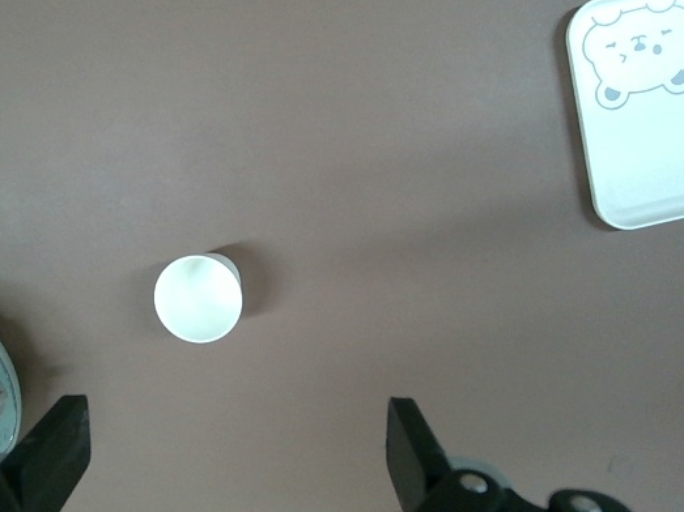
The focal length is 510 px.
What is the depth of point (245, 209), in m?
0.513
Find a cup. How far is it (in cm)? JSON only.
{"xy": [200, 286], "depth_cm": 45.4}
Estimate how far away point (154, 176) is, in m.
0.513
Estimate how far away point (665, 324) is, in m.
0.509
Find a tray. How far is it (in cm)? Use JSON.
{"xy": [627, 34], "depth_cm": 47.5}
